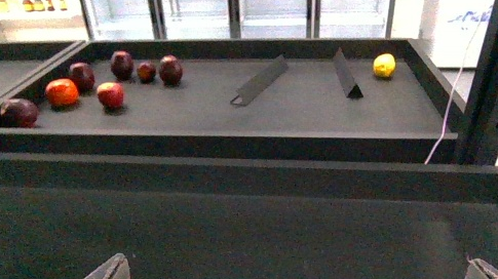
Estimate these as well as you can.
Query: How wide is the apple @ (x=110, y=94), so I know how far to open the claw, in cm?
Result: Probably around 7.3 centimetres.
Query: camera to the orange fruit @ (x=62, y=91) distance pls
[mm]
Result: Depth: 1164 millimetres.
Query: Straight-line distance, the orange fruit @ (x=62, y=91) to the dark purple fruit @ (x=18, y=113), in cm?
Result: Around 16.8 centimetres.
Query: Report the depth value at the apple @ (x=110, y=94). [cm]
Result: It's 113.9 centimetres away.
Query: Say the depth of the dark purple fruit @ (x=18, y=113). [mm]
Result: Looks like 1025 millimetres.
